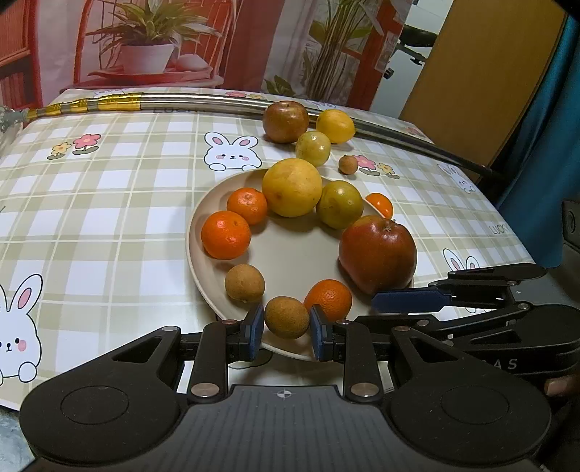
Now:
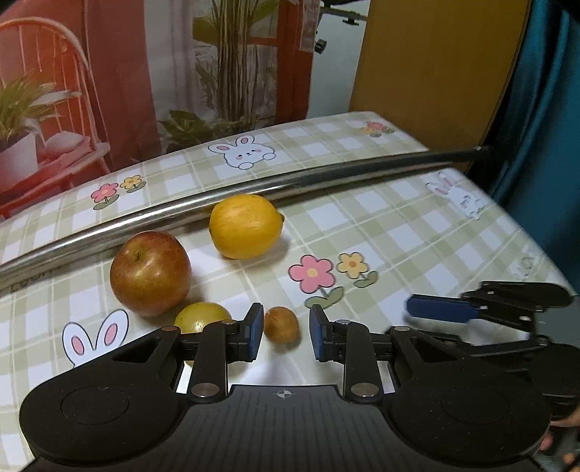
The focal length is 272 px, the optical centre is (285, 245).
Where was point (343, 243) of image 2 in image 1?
[381, 160]
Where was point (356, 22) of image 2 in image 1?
[420, 62]
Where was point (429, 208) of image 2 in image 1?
[436, 173]
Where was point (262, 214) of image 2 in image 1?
[347, 120]
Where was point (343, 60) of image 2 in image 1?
[402, 89]
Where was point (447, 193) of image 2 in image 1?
[450, 174]
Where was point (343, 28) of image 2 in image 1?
[409, 64]
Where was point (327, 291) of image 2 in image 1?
[370, 170]
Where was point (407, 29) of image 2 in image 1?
[451, 73]
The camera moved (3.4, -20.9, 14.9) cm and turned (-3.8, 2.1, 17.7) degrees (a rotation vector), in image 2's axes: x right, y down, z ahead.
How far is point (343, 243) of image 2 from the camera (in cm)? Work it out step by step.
In image 1: (381, 160)
Lens distortion: too large to triangulate
Estimated depth: about 26.6 cm
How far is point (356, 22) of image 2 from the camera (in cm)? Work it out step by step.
In image 1: (420, 62)
Lens distortion: too large to triangulate
Estimated depth: about 61.1 cm
